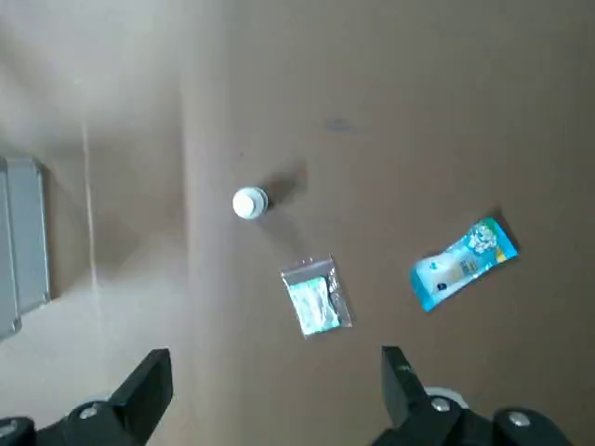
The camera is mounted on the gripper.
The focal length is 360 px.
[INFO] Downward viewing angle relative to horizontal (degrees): 83 degrees
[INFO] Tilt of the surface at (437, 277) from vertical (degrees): 87 degrees
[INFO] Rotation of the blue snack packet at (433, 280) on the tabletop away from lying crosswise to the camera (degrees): 36 degrees
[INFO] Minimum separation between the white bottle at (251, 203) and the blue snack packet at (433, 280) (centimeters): 25.6 cm
